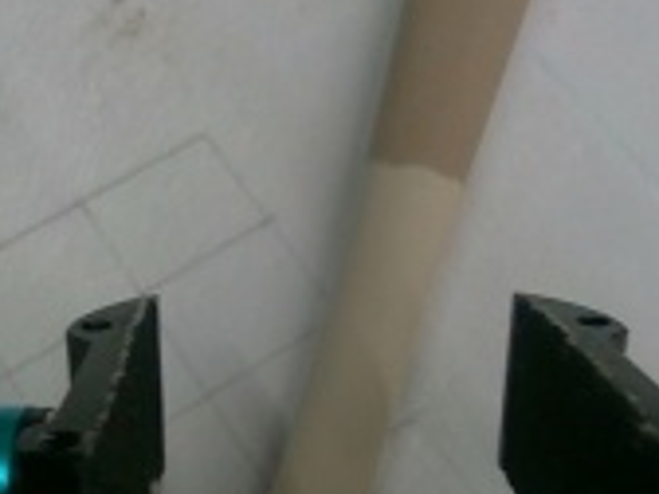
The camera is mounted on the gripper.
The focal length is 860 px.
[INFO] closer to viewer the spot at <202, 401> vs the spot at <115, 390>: The spot at <115, 390>
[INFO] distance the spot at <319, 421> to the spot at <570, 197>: 2 inches
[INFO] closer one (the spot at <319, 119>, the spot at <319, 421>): The spot at <319, 421>
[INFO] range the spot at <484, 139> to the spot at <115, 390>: 4 inches
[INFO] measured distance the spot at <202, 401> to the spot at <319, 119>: 2 inches
